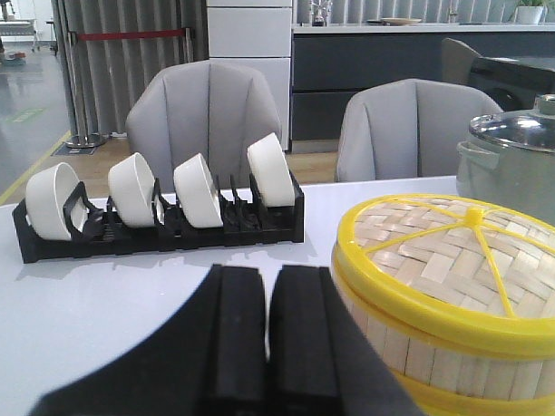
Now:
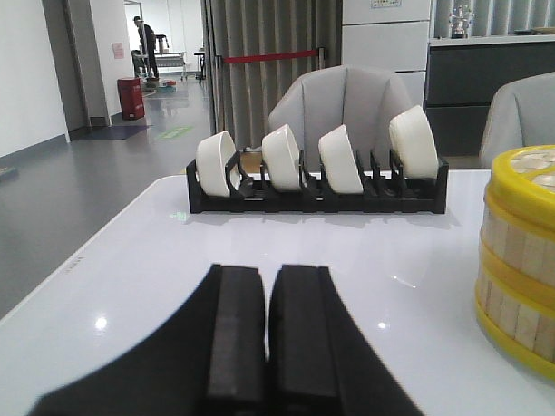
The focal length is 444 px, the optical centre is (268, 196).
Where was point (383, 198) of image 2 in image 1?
[243, 230]
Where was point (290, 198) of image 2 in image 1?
[144, 237]
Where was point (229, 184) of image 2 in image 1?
[70, 226]
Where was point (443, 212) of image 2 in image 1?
[301, 241]
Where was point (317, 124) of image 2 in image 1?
[182, 123]
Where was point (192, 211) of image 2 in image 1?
[26, 261]
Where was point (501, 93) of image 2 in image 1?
[352, 103]
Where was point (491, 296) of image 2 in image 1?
hidden
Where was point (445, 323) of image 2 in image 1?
hidden
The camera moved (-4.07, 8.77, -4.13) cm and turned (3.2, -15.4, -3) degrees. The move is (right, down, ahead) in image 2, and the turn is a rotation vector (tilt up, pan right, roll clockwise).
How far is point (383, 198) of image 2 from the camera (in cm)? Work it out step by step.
Match in image 1: (243, 230)
Lens distortion: small
Without the rotation = (243, 230) rotated by (-3.2, 15.4, 3) degrees = (362, 258)
Disparity in y = 258 − 198 = 60 px
Pixels from centre = 258 − 196 = 62 px
Depth = (focal length × move down − pixels from centre × move ahead) ÷ disparity = (444 × 8.77 − 62 × (-4.13)) ÷ 60 = (3893.88 − (-256.06)) ÷ 60 = 4149.94 ÷ 60 = 69.2 cm
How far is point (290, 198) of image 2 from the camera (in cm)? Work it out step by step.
Match in image 1: (144, 237)
Lens distortion: small
Without the rotation = (144, 237) rotated by (-3.2, 15.4, 3) degrees = (263, 257)
Disparity in y = 257 − 198 = 59 px
Pixels from centre = 257 − 196 = 61 px
Depth = (focal length × move down − pixels from centre × move ahead) ÷ disparity = (444 × 8.77 − 61 × (-4.13)) ÷ 59 = (3893.88 − (-251.93)) ÷ 59 = 4145.81 ÷ 59 = 70.3 cm
